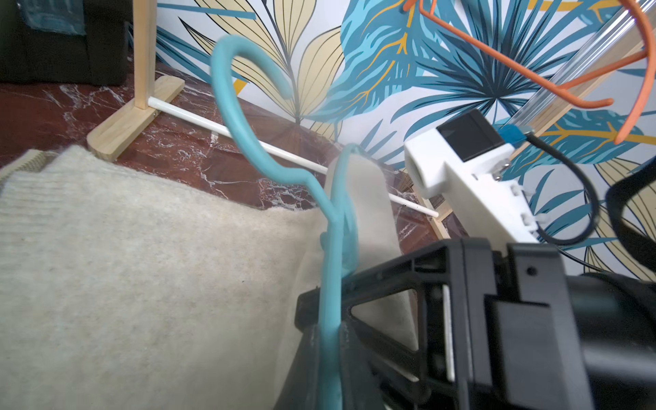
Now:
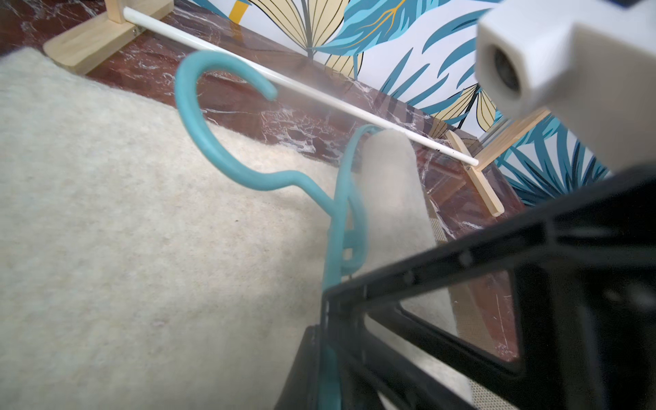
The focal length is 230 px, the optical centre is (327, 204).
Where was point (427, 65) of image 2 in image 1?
[395, 132]
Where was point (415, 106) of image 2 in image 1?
[386, 162]
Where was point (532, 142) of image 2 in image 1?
hidden
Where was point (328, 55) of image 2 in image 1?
[313, 122]
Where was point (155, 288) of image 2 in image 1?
[189, 347]
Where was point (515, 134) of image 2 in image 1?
hidden
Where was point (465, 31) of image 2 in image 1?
[423, 109]
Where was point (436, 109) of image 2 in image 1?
[404, 165]
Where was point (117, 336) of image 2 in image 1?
[165, 387]
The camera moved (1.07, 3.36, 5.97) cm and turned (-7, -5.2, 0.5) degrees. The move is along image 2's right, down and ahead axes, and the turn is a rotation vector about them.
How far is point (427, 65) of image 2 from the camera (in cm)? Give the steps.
In image 1: (395, 132)
Lens distortion: small, but non-square pixels can throw off triangulation
Depth by eye ≈ 50.7 cm
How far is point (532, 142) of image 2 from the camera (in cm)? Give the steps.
In image 1: hidden, so can't triangulate
Depth by eye ≈ 56.9 cm
